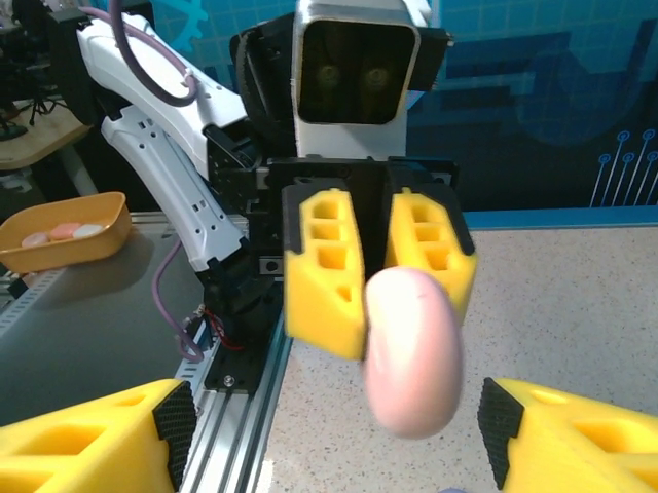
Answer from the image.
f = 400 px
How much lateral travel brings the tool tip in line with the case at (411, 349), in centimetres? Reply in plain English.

Should be 1.9 cm to the right.

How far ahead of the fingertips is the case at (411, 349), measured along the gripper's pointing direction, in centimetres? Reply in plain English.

Approximately 1.2 cm.

